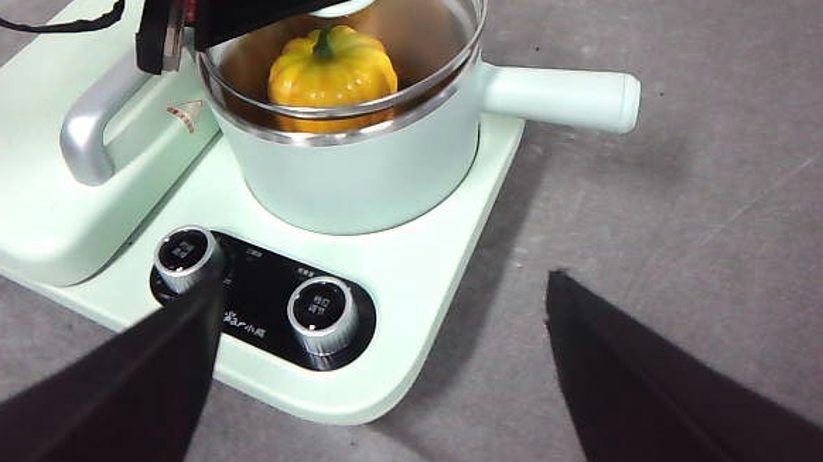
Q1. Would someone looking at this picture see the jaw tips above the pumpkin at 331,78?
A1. No.

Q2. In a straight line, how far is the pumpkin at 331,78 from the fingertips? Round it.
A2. The pumpkin at 331,78 is 27 centimetres away.

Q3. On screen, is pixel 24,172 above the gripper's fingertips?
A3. Yes.

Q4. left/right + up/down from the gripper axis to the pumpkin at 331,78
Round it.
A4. It's 3 centimetres to the left and 3 centimetres down.

